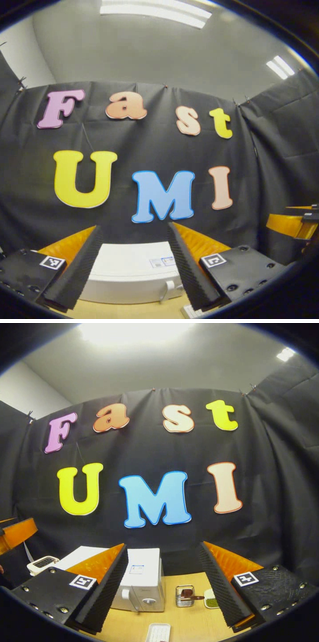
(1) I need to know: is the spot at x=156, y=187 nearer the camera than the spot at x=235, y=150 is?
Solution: Yes
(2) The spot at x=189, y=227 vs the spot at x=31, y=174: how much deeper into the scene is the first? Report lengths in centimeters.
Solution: 21.9 cm
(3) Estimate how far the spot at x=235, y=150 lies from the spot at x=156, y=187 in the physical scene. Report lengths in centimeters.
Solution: 70.7 cm
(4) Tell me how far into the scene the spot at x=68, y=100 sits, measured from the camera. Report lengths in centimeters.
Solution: 72.3 cm
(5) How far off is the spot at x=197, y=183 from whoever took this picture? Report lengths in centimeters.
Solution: 82.4 cm
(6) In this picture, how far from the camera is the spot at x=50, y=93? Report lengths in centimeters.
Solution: 68.6 cm
